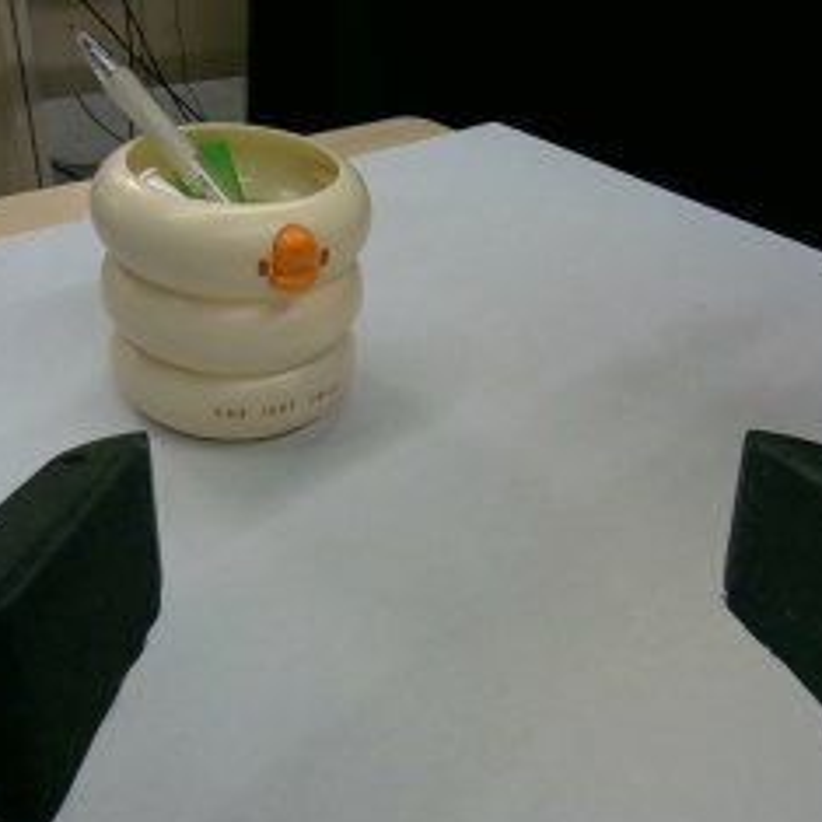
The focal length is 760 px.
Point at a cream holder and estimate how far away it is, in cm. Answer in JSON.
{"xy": [229, 278], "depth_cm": 25.1}
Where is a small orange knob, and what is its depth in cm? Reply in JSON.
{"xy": [292, 260], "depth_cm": 24.9}
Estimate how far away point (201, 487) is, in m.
0.283
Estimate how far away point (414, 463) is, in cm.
30.8
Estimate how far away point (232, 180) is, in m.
0.309
